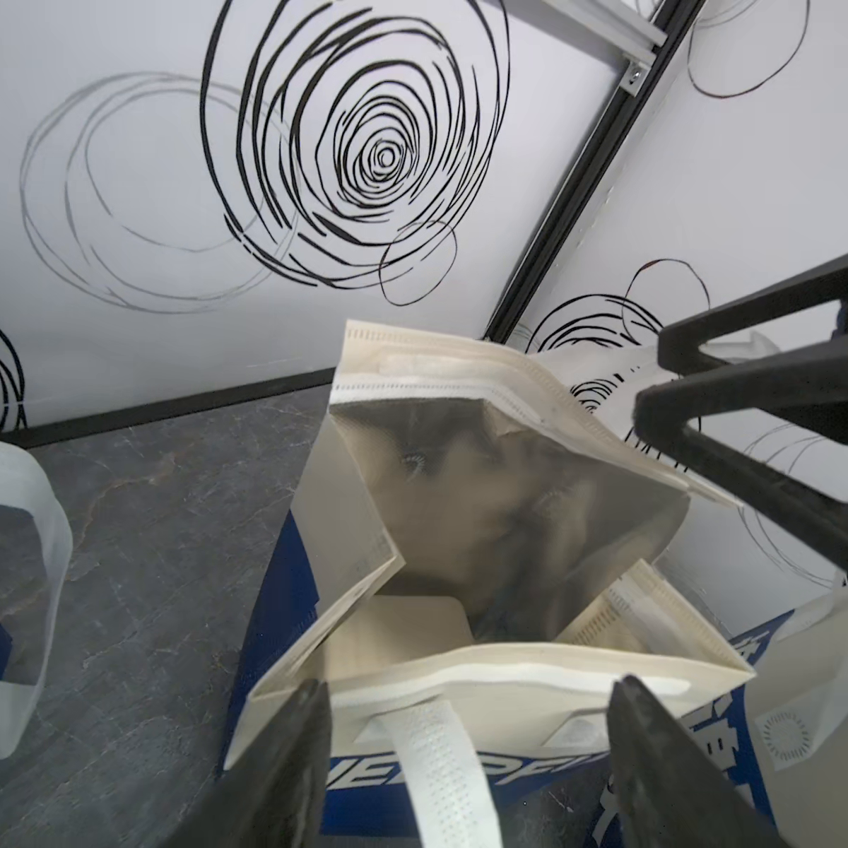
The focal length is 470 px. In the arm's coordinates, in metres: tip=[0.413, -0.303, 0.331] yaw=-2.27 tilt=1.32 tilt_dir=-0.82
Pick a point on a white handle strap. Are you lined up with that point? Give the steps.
White handle strap: at (437, 755)
Spot straight below the gripper: (394, 760)
Error right in the image ~ 0.011 m
Error up in the image ~ 0.001 m
Image right, in the arm's axes = (cos(yaw), sin(yaw)) = (cos(-2.27), sin(-2.27)) = (-0.644, -0.765)
Image up, in the arm's axes = (-sin(yaw), cos(yaw)) = (0.765, -0.644)
Move = error right * image right + error up * image up = 0.011 * (-0.644, -0.765) + 0.001 * (0.765, -0.644) = (-0.006, -0.009) m
Target = tip + move = (0.413, -0.303) + (-0.006, -0.009) = (0.407, -0.312) m
Distance to move = sqrt((-0.006)**2 + (-0.009)**2) = 0.011 m
Lined up (within 0.02 m)? 0.011 < 0.02, so yes
